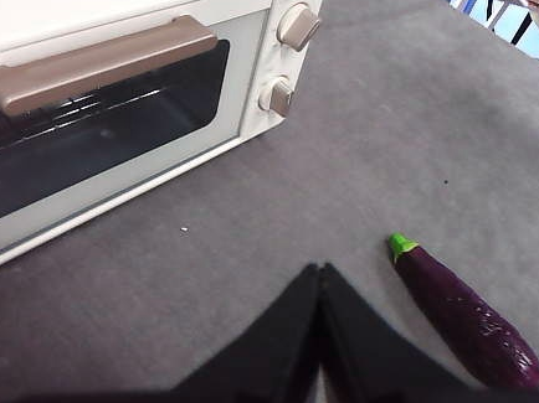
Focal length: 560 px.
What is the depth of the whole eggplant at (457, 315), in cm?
47.2
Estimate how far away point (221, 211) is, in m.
0.504
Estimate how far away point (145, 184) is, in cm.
46.3
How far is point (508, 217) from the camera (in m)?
0.608
